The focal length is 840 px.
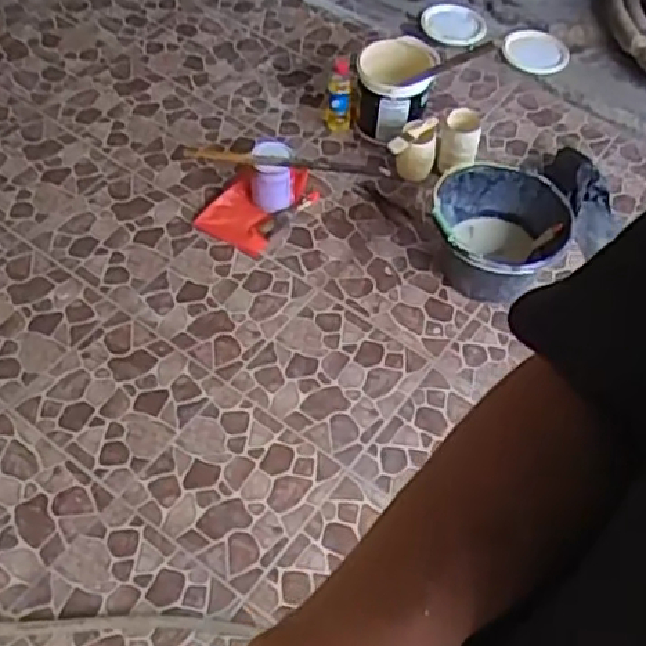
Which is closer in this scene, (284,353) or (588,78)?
(284,353)

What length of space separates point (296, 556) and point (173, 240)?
0.752 meters

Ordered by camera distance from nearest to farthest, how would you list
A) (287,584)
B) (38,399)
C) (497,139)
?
(287,584) → (38,399) → (497,139)

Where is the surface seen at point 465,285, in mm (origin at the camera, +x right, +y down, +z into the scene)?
(308, -81, 1802)

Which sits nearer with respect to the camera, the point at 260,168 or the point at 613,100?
the point at 260,168

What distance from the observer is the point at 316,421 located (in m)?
1.618

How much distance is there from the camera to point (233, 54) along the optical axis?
216.6cm

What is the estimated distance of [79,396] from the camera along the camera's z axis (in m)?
1.633

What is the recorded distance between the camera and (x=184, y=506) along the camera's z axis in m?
1.520

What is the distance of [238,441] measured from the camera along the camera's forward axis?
1581 millimetres

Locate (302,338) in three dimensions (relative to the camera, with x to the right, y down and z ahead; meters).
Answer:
(-0.042, 0.031, 1.708)

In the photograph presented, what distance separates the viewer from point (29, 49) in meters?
2.175

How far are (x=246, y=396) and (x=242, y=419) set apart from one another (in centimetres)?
5.3

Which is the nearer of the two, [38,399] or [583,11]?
[38,399]

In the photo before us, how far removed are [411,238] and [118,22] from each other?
1034 millimetres

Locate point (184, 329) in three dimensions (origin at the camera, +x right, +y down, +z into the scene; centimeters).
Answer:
(-28.2, 1.4, 172.2)

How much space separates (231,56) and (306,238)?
0.628m

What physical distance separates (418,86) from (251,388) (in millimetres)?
769

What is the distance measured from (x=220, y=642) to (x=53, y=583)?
0.301 m

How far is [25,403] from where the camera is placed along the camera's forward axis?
1.612 meters

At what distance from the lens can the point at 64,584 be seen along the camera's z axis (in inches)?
56.12

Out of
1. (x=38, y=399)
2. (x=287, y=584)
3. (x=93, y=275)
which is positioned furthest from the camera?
(x=93, y=275)

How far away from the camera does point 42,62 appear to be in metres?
2.139
